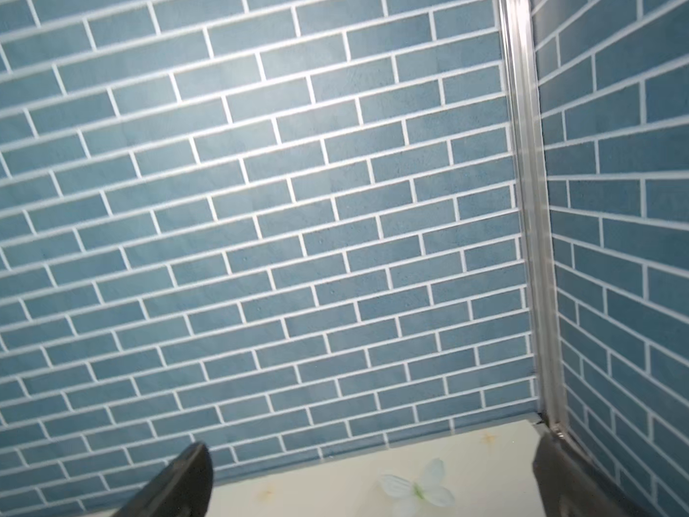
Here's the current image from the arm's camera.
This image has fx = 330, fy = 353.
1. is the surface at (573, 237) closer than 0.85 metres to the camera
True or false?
True.
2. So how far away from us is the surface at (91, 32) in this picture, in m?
0.490 metres.
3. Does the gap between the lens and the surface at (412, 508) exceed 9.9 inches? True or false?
True.
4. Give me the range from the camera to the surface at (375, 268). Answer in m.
0.539 metres.
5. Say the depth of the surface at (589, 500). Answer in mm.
65 millimetres.
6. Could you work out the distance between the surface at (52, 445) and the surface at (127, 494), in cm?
15.6 centimetres.
